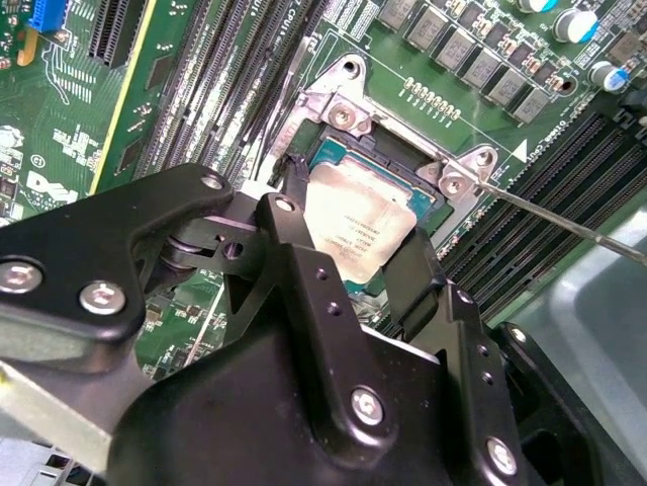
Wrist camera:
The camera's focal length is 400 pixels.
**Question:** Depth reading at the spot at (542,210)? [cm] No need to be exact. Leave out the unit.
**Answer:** 12

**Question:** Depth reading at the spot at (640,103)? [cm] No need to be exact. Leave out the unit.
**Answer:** 11

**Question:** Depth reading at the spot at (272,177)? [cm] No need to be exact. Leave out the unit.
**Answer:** 15

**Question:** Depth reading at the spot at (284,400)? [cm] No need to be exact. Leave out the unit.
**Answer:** 7

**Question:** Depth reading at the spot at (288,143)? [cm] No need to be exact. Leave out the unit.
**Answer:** 14

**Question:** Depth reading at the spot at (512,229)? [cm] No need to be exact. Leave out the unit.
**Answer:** 16

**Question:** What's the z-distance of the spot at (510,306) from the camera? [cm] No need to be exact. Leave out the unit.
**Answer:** 18

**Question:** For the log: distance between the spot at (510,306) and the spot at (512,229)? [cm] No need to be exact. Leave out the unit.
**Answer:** 4

